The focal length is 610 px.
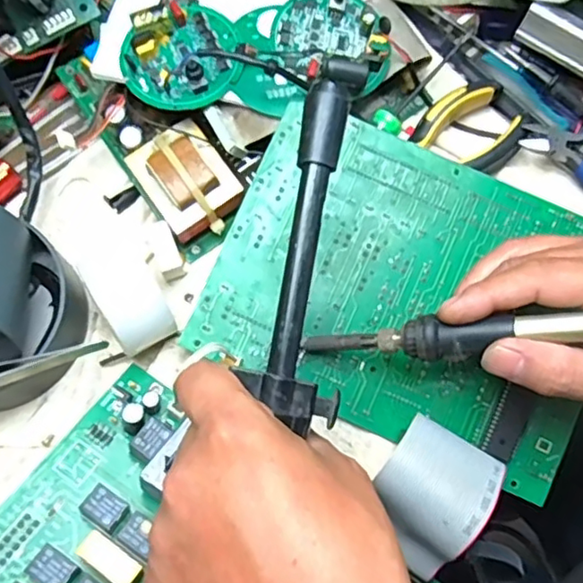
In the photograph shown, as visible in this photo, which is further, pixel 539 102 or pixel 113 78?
pixel 539 102

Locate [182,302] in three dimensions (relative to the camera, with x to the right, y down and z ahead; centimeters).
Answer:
(-6.6, 0.7, 37.2)

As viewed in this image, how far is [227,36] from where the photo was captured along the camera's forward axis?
0.369m

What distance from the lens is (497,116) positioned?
1.322 feet

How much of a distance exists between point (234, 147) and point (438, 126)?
0.427 ft

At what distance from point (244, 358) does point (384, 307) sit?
8.3 cm

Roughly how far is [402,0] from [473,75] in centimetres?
6.5

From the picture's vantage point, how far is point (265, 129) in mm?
363

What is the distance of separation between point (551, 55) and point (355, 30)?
0.126 meters

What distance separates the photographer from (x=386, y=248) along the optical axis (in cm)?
34.8

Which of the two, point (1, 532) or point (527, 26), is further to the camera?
point (527, 26)

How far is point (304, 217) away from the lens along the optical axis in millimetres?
258

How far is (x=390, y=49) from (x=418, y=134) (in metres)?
0.052

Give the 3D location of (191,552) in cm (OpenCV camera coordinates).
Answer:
(-3.5, 9.0, 20.8)

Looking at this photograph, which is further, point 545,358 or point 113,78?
point 113,78

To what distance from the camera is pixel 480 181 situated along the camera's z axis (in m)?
0.355

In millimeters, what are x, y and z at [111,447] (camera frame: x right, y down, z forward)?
(-95, 83, 323)

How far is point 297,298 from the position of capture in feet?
0.841

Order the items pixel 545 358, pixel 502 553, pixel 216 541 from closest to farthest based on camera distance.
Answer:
pixel 216 541 < pixel 545 358 < pixel 502 553

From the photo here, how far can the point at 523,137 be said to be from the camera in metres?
0.370

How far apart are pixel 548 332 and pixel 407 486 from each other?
9.6 centimetres

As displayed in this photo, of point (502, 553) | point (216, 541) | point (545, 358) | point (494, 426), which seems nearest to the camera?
point (216, 541)

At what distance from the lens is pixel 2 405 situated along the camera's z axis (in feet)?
1.145
